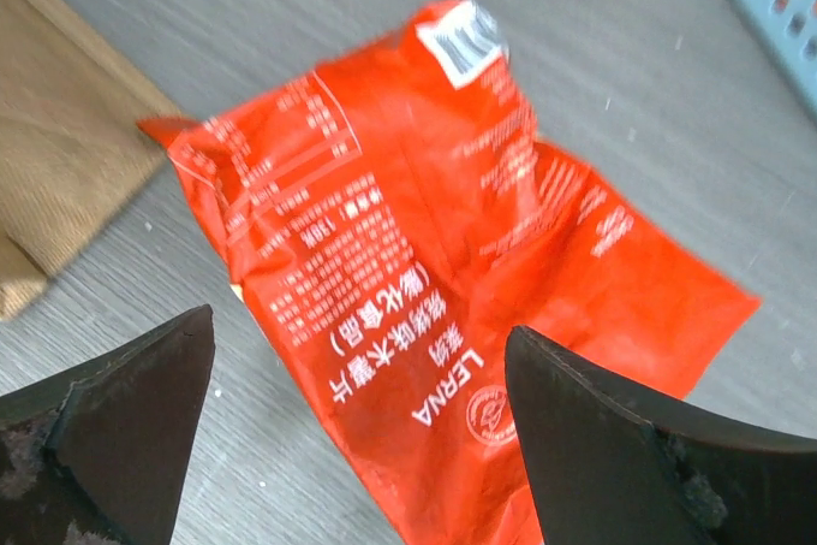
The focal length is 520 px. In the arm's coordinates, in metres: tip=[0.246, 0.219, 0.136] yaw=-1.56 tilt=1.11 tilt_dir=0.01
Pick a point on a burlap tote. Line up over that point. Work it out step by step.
Burlap tote: pixel (4, 155)
Where the gripper would land: (355, 353)
Offset right in the picture: about -0.185 m
Offset up in the picture: about 0.104 m
Picture right, in the arm's axes = (cos(yaw), sin(yaw)) = (cos(-1.56), sin(-1.56)) = (0.011, -1.000)
Picture up, in the arm's axes = (-sin(yaw), cos(yaw)) = (1.000, 0.011)
Move = offset right * picture right + offset up * picture up = -0.185 * (0.011, -1.000) + 0.104 * (1.000, 0.011) = (0.102, 0.186) m
Goal = tip + move = (0.246, 0.219) + (0.102, 0.186) = (0.348, 0.405) m
Length of the move = sqrt(0.102^2 + 0.186^2) = 0.212 m
Lined up to begin with (within 0.02 m)? 0.212 >= 0.02, so no
